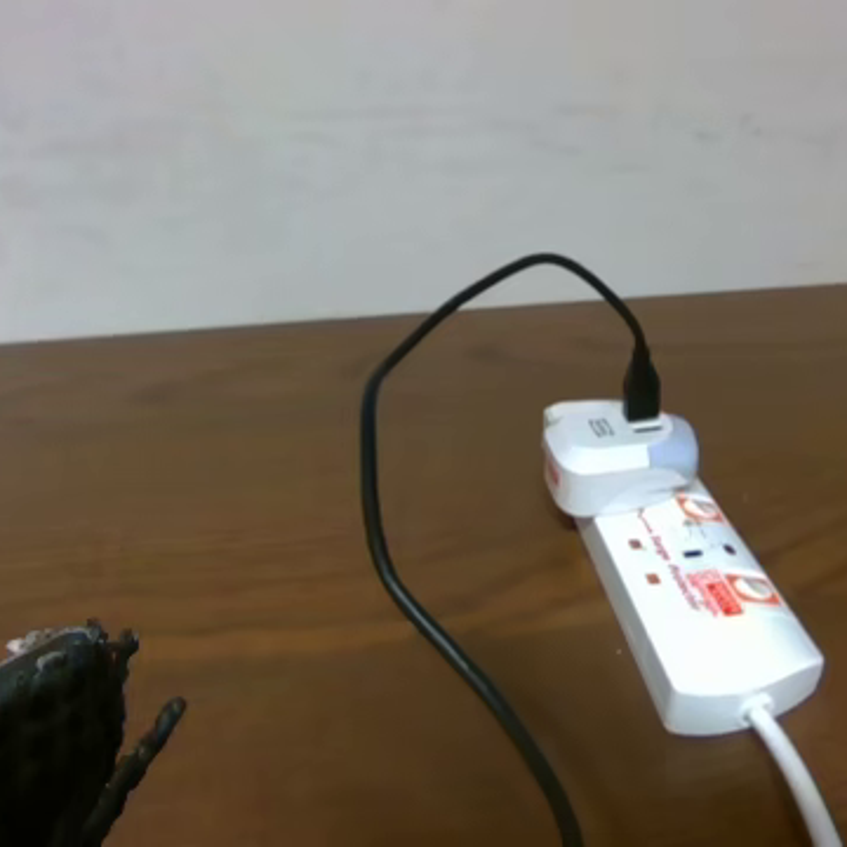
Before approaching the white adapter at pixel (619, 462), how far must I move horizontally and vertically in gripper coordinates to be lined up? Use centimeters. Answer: 5.7 cm to the right and 8.9 cm down.
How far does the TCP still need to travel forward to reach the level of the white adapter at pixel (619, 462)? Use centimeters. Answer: 23.3 cm.
